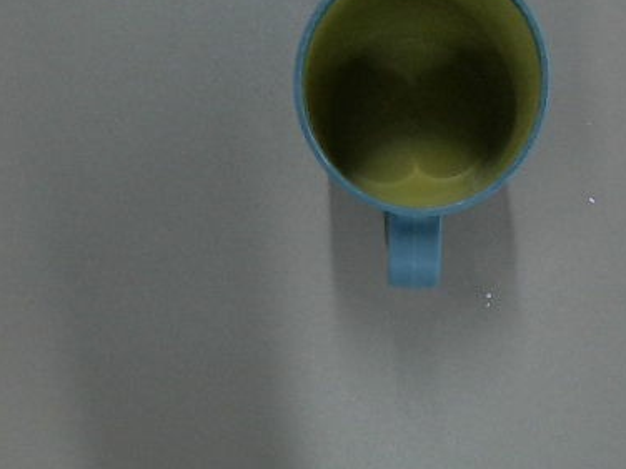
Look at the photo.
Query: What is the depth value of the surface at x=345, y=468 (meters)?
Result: 0.348
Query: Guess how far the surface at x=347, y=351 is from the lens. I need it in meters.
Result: 0.348
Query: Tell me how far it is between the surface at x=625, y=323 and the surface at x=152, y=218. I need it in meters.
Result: 0.219
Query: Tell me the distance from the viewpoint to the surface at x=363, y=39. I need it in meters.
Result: 0.328
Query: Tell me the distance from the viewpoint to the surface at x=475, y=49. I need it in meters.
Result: 0.322
